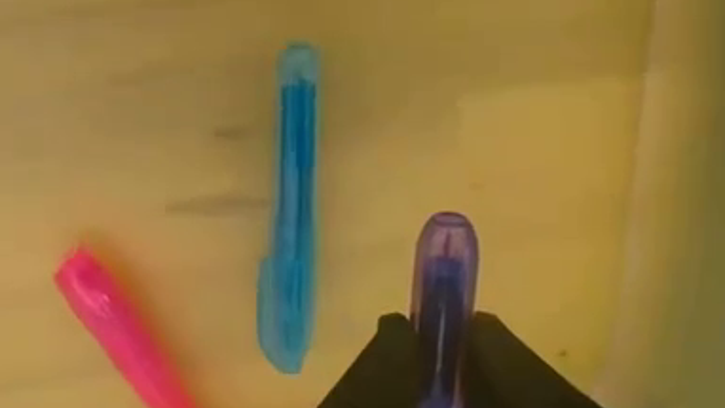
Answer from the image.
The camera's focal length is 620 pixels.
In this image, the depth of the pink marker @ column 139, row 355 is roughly 16.5 centimeters.
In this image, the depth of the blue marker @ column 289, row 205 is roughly 15.4 centimeters.
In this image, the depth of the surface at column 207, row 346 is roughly 18.0 centimeters.
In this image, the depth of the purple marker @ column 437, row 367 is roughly 9.8 centimeters.
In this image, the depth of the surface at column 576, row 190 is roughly 17.2 centimeters.
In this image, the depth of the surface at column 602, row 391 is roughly 21.1 centimeters.
